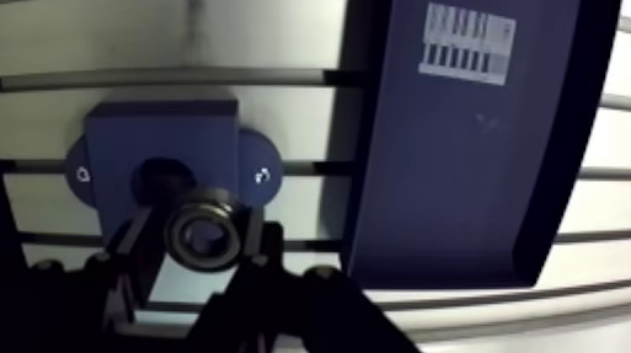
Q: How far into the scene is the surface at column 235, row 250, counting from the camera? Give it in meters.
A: 0.18 m
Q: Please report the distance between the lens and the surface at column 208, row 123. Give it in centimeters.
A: 21 cm
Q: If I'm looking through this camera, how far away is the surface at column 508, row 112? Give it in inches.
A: 10 in
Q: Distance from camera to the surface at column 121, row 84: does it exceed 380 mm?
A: no
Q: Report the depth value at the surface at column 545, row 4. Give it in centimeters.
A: 22 cm
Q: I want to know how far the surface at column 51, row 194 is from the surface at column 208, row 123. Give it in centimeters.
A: 12 cm
